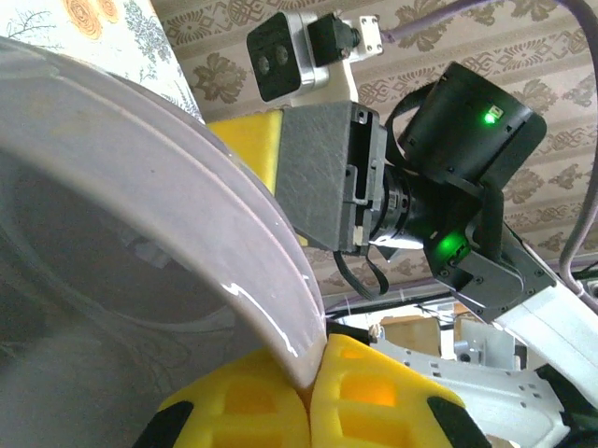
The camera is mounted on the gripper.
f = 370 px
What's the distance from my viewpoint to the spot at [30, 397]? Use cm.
12.8
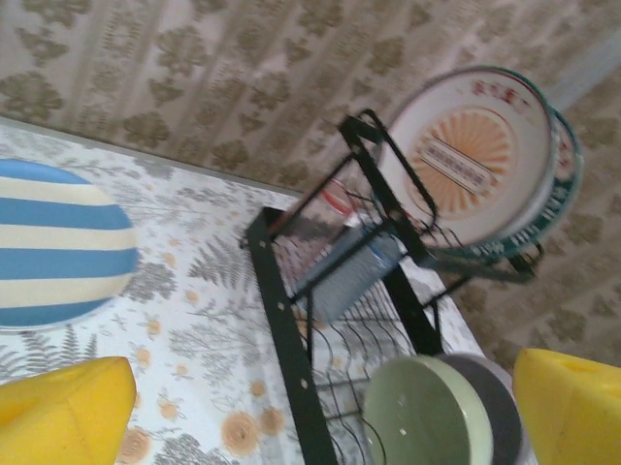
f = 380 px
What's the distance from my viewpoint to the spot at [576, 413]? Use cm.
7.1
